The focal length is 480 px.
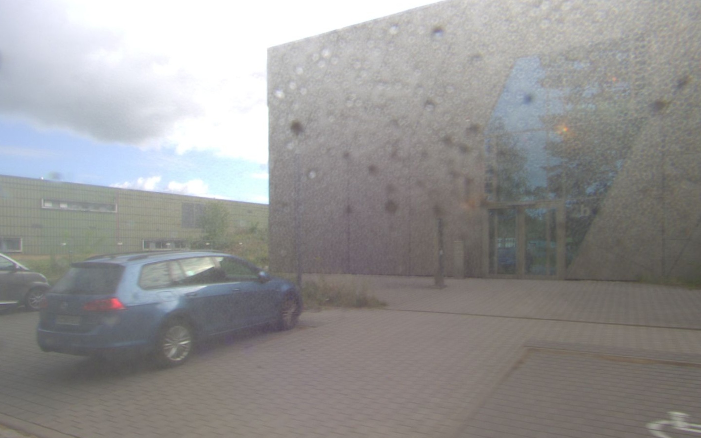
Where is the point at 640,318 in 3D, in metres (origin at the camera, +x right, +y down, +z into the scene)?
(5.44, 1.79, 8.94)

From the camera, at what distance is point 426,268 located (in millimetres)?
18173

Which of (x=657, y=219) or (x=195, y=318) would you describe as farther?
(x=657, y=219)

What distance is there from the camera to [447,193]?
705 inches

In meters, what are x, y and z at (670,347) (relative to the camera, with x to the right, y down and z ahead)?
(4.51, 1.75, 6.68)

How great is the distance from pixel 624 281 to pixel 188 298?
44.9ft

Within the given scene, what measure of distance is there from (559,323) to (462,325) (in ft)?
5.77

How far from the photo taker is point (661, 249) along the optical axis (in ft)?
47.4

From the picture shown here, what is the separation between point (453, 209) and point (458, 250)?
1.63 meters

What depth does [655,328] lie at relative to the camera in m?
7.94

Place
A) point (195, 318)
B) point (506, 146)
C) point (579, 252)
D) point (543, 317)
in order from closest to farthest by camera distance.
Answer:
point (195, 318) → point (543, 317) → point (579, 252) → point (506, 146)

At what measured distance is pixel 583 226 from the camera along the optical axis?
15.6 meters

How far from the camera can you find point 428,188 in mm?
18310

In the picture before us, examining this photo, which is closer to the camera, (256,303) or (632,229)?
(256,303)

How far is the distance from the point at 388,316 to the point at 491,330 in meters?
2.27

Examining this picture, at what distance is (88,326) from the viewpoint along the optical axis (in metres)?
5.69

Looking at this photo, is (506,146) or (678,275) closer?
(678,275)

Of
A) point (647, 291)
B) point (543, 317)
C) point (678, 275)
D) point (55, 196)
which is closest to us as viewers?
point (543, 317)

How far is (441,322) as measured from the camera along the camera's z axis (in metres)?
8.87

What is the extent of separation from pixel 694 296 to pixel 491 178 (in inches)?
285

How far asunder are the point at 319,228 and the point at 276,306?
12506 millimetres

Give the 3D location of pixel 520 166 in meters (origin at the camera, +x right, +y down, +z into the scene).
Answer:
(14.76, -4.41, 42.12)

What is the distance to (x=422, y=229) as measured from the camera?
60.2 feet
